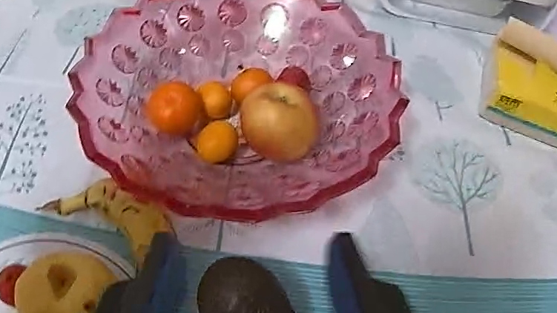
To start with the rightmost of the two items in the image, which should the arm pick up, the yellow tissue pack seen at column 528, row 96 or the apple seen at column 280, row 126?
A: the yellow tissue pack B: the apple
A
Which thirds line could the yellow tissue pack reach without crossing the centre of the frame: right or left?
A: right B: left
A
